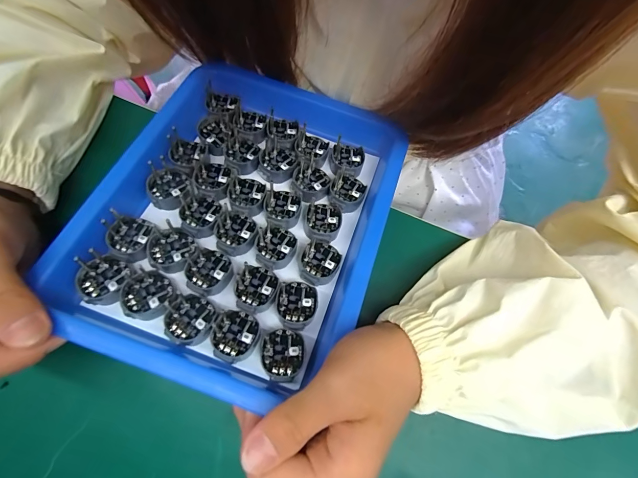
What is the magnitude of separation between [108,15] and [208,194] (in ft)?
0.550

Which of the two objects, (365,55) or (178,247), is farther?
(365,55)

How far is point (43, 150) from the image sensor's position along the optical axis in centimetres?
21.6

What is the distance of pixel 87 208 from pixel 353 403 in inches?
7.33

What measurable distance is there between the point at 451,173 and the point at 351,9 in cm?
22.9

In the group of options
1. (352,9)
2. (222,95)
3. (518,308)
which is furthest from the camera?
(222,95)

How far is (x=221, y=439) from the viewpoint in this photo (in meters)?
0.210

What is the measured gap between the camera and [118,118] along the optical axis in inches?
10.99

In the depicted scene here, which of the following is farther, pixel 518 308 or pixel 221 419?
pixel 221 419

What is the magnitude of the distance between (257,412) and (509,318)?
136 millimetres

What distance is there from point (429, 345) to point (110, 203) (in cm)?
20.3

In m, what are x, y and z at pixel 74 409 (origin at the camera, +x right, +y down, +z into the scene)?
(-0.150, 0.105, 0.207)

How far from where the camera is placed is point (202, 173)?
239 millimetres

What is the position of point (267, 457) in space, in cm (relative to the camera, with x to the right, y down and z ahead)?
(-2.3, 9.6, 14.9)

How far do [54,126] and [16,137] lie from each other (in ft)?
0.075

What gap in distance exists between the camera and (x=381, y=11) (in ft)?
0.749

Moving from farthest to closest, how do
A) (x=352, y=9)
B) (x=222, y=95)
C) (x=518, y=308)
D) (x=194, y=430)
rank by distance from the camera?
(x=222, y=95) → (x=352, y=9) → (x=194, y=430) → (x=518, y=308)

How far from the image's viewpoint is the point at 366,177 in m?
0.266

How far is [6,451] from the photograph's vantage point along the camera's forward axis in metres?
0.200

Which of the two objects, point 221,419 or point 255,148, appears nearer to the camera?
point 221,419

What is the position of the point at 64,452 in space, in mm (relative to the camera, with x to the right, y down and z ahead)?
(-153, 128, 203)

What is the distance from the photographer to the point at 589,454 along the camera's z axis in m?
0.215

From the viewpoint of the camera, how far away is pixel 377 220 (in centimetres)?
22.1
